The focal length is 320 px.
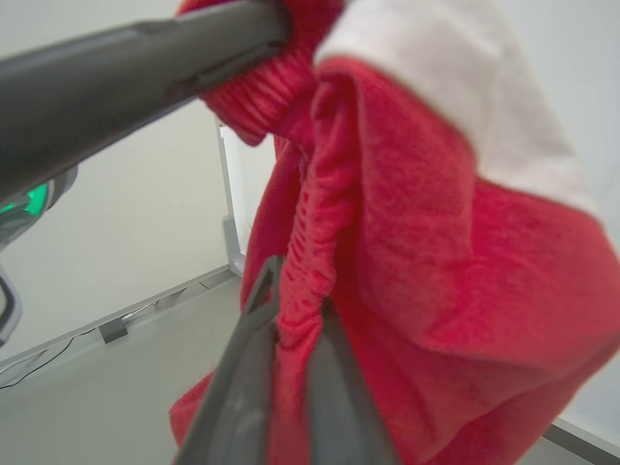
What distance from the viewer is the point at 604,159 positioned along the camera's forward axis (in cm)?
40.3

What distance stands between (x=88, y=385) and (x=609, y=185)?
1025 mm

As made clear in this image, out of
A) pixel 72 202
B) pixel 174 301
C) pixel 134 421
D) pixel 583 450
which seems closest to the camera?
pixel 583 450

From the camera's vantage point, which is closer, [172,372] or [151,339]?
[172,372]

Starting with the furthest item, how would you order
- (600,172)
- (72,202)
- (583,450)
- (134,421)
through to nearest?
1. (72,202)
2. (134,421)
3. (583,450)
4. (600,172)

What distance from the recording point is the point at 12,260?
0.634 meters

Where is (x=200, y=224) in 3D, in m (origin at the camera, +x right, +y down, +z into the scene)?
(-0.312, -0.024, 0.901)

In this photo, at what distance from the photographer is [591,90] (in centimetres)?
39.6

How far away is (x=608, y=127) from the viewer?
1.292ft

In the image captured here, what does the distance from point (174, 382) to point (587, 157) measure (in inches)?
33.65

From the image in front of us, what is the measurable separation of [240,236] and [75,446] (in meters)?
0.638

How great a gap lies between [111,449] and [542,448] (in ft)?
2.574

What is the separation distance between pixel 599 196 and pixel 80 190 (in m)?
0.929

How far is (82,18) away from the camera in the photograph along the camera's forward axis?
0.631 metres

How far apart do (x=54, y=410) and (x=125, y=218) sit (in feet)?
1.474

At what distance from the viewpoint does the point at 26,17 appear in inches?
22.57

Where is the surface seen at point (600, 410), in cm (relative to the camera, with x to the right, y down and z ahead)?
(46.1, 28.1, 46.7)

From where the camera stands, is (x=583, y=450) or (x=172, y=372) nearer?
(x=583, y=450)

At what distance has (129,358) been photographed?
0.758 meters

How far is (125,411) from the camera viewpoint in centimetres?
62.3

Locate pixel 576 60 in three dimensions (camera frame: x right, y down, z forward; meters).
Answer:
(0.330, -0.214, 0.400)

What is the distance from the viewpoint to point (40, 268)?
676 millimetres

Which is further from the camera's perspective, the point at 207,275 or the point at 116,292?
the point at 207,275
